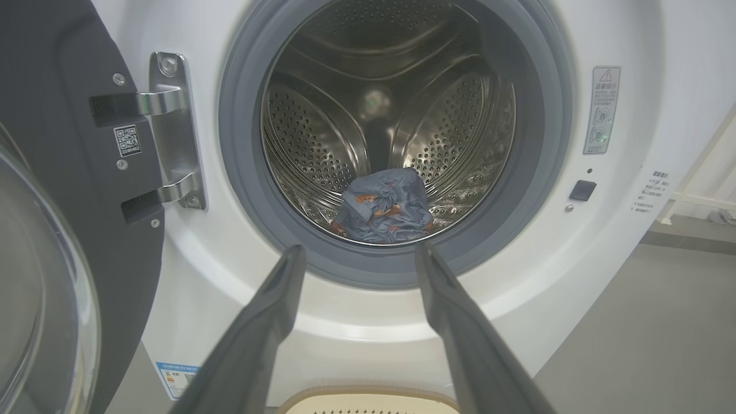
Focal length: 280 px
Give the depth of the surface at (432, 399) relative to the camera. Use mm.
It's 393 millimeters away.

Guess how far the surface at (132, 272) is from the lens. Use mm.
198 millimeters, roughly.

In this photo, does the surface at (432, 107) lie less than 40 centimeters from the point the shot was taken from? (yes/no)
no

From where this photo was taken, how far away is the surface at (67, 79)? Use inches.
Maybe 5.5 inches.

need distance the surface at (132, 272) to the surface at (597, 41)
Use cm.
I get 40.2 centimeters.

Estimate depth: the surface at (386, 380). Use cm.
It's about 41.8 centimeters away.

